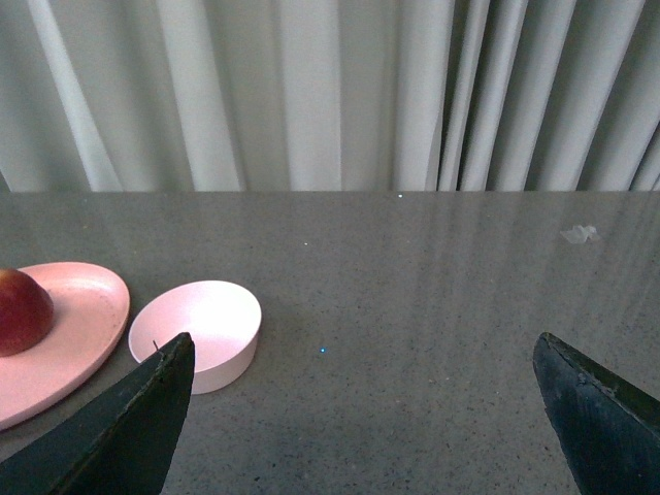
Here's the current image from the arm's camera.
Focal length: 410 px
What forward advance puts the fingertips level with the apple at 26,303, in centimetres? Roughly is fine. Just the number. 24
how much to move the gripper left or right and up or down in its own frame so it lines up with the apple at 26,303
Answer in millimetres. left by 304, down by 171
